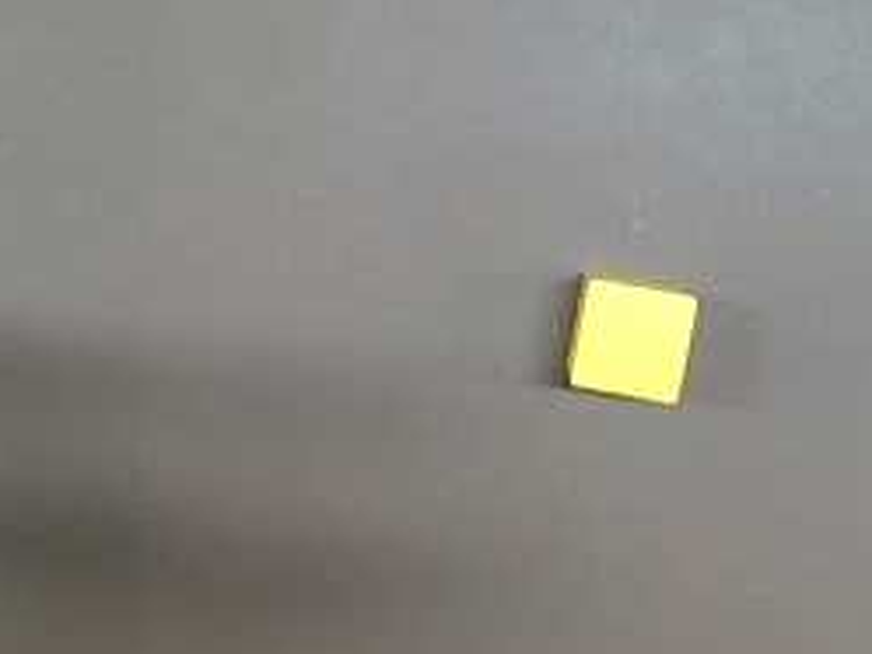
Query: Could you estimate how far the yellow block near (628, 333) is from the camera in cm? A rough figure will do. Digits only.
Result: 62
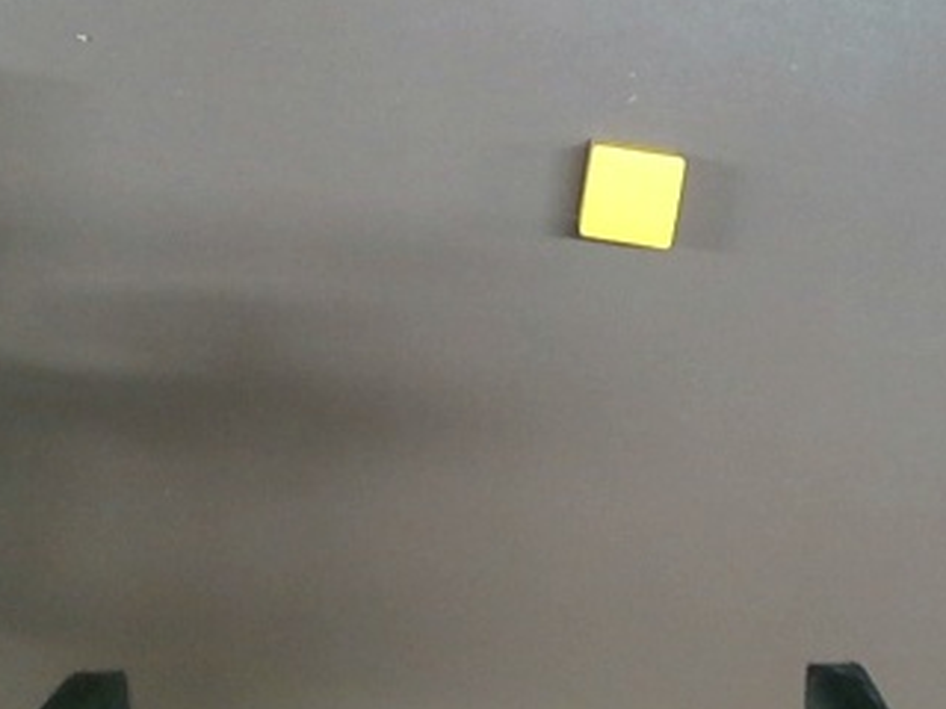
Query: Could you estimate how far the yellow block near (634, 184) is from the camera in cm? A rough figure will do. Digits only.
Result: 61
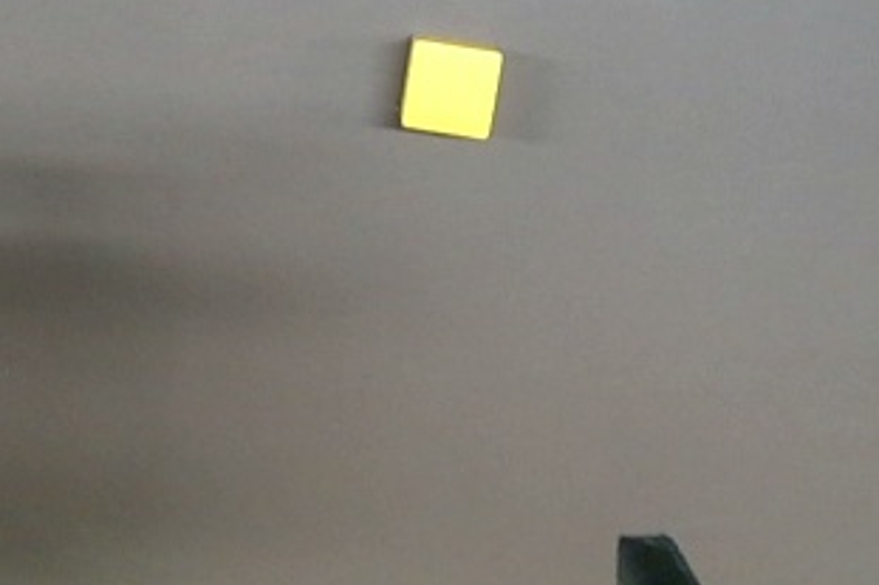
Query: Could you estimate how far the yellow block near (453, 77) is from the camera in cm? A rough figure will do. Digits only.
Result: 61
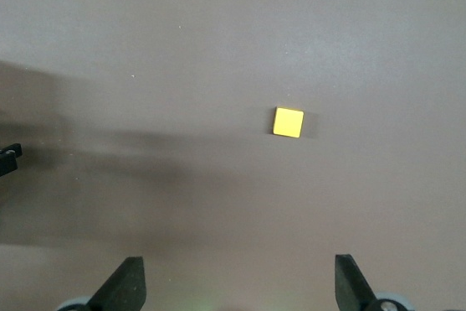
Query: Could you estimate how far the yellow block near (288, 120) is from the camera in cm? A rough figure will do. Digits only.
Result: 61
